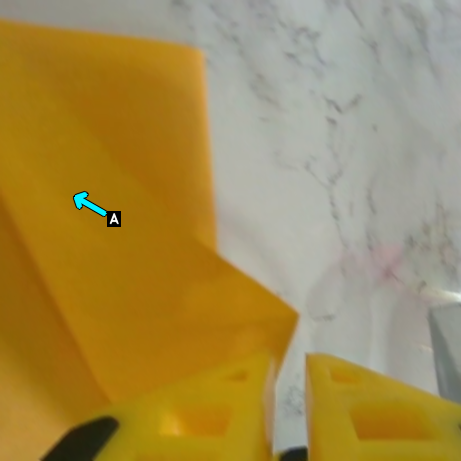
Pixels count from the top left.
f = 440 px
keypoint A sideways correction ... 5 cm to the left.
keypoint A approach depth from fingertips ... 2 cm.
